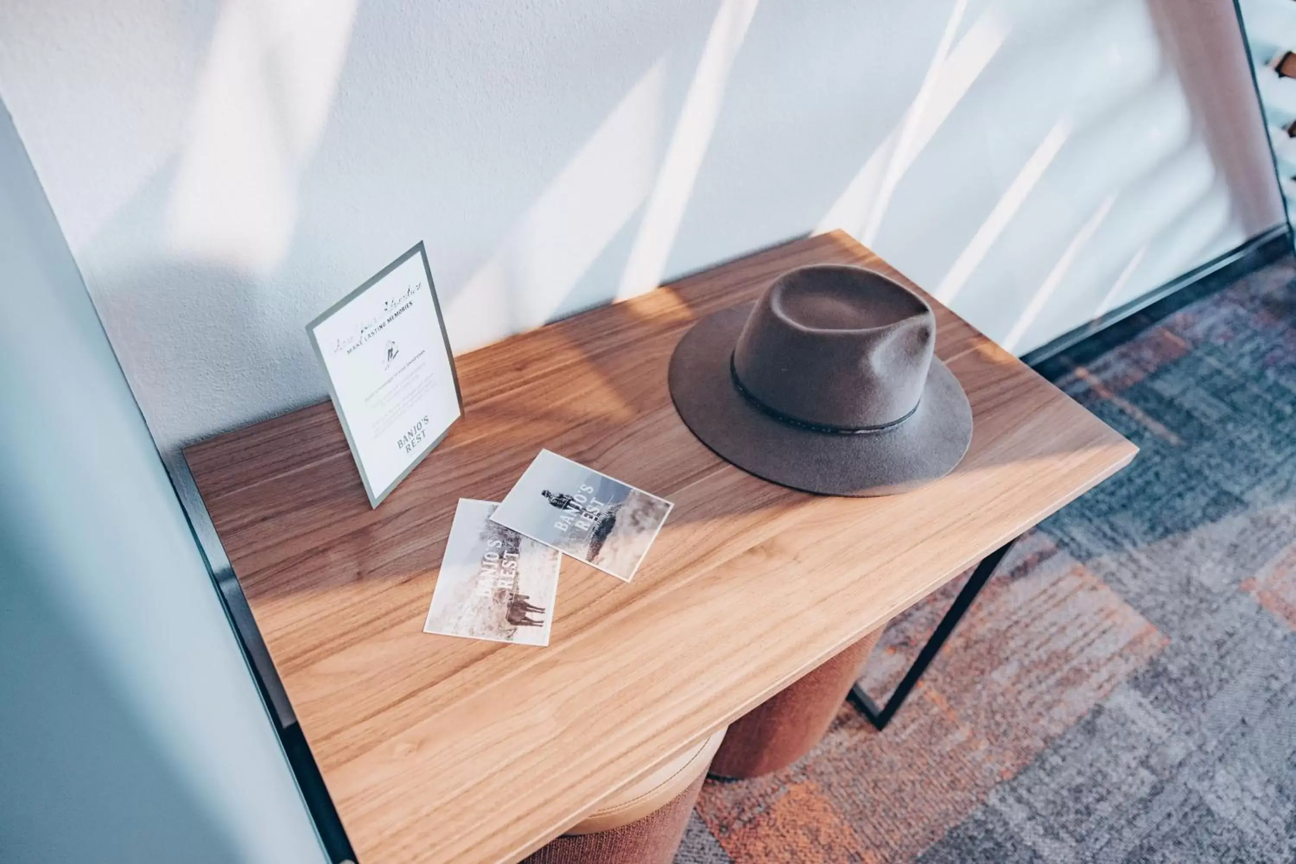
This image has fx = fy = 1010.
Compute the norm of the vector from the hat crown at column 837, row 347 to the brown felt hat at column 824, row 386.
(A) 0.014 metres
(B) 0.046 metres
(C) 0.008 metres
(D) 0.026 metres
B

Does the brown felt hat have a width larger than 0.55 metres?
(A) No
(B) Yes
A

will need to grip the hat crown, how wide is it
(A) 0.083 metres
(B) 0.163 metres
B

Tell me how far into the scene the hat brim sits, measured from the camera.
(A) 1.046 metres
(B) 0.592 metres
A

